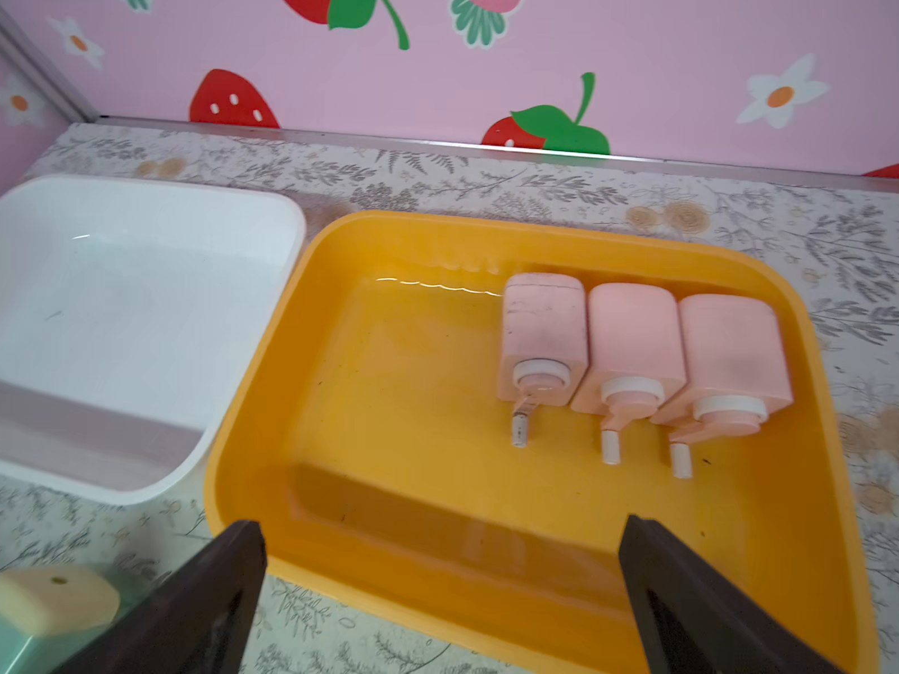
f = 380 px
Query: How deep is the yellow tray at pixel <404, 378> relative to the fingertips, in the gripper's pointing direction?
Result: About 8.3 inches, forward only.
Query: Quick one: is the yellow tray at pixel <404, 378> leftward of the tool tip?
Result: yes
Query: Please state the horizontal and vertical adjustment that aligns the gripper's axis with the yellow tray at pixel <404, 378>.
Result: Go 1.3 inches left and 3.6 inches down.
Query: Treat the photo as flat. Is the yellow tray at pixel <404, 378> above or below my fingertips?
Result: In the photo, the yellow tray at pixel <404, 378> is above the fingertips.
